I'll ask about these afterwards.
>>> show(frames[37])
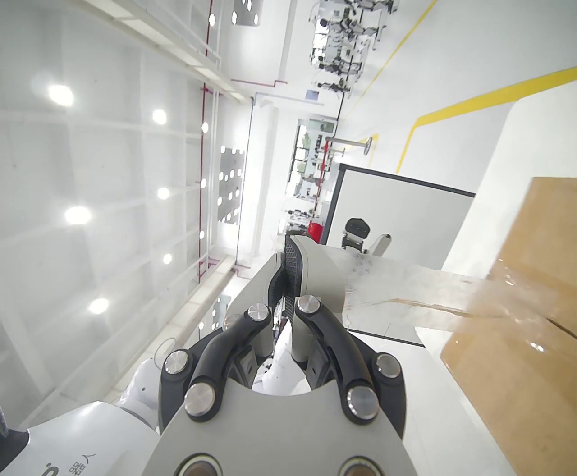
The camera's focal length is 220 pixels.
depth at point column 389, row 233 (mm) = 796
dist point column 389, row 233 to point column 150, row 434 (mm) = 826
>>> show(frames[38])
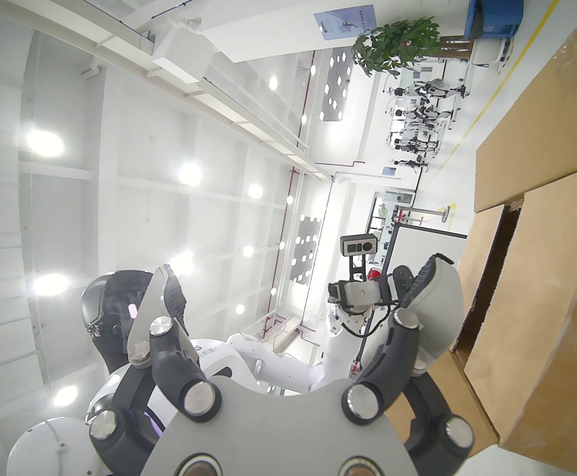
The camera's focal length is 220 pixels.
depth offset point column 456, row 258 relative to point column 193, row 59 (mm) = -3164
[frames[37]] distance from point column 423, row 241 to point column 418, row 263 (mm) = 86
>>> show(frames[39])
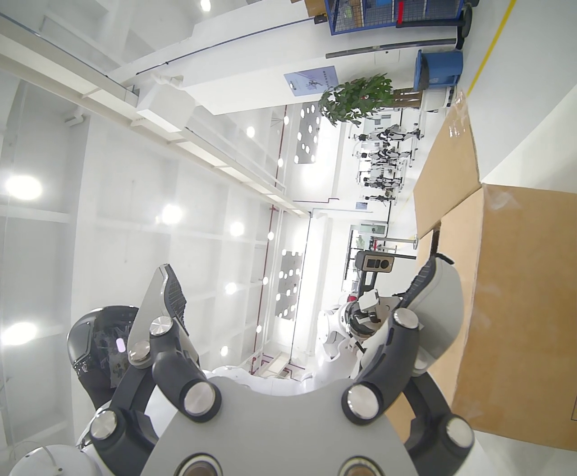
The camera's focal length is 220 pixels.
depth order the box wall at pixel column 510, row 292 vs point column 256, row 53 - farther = point column 256, row 53
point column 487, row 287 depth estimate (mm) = 198
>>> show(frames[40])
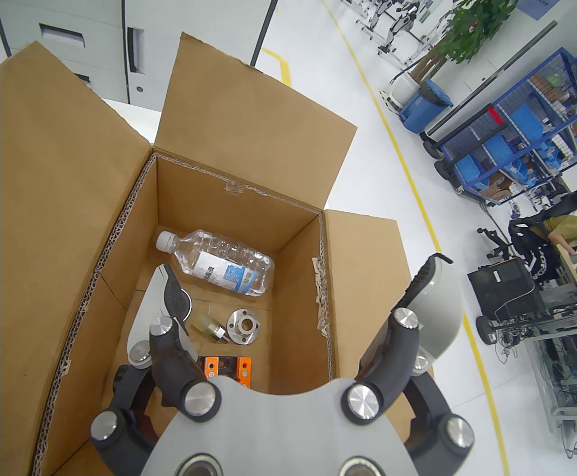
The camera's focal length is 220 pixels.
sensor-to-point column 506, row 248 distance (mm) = 2487
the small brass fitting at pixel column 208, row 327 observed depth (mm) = 326
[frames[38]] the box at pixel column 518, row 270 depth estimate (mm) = 224
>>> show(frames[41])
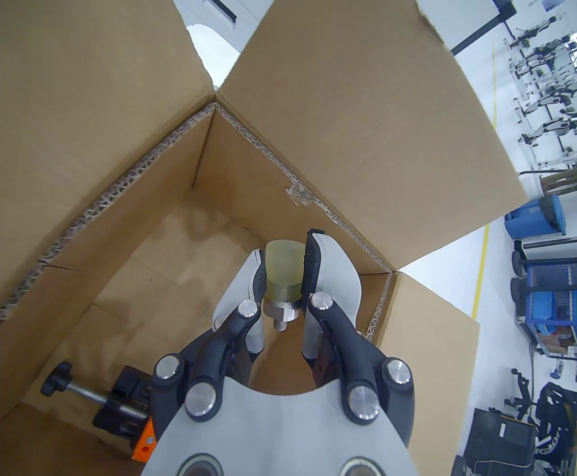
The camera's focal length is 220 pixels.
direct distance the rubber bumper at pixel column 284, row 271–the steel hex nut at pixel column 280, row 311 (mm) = 23
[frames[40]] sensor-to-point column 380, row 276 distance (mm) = 290
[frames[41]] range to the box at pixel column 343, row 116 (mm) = 146
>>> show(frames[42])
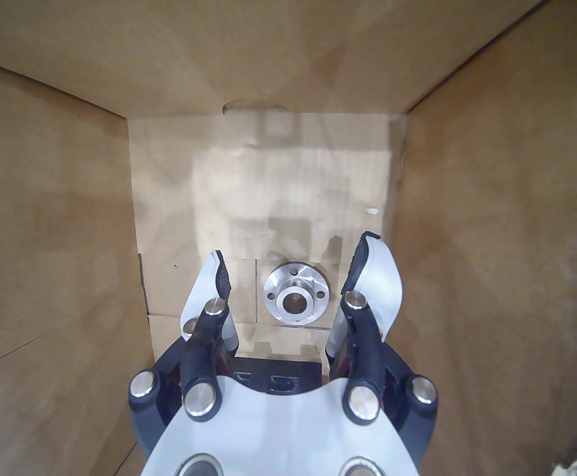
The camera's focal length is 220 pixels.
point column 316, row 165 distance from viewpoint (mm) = 168
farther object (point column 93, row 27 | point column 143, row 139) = point column 143, row 139
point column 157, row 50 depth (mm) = 89
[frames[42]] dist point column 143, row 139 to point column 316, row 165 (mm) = 148
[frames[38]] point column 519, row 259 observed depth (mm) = 226
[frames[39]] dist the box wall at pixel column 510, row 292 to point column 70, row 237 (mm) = 5573
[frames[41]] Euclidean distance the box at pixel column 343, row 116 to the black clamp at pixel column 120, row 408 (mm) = 330
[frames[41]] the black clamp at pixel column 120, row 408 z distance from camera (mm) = 211
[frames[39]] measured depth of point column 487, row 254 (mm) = 200
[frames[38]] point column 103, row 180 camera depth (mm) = 4105
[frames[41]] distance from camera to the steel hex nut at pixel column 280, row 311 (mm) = 124
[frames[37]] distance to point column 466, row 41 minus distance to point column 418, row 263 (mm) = 698
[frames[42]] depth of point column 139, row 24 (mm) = 73
